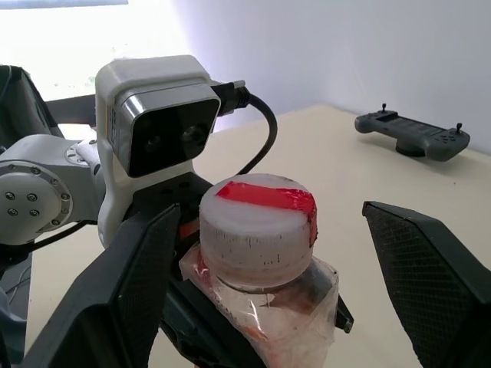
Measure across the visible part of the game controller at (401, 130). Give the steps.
Actual size ≈ 21.1 cm
Edges: (355, 119), (465, 147)
Size in pixels = √((465 - 355)² + (147 - 119)²) = 114 px
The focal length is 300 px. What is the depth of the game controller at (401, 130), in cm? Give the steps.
Distance from the camera = focal length · actual size / size in pixels = 300 · 21.1 / 114 = 55.5 cm
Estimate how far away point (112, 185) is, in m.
0.150
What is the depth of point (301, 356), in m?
0.103
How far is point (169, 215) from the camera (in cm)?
8.9
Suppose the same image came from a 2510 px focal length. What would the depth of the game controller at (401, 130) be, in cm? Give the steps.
Distance from the camera = focal length · actual size / size in pixels = 2510 · 21.1 / 114 = 464.6 cm
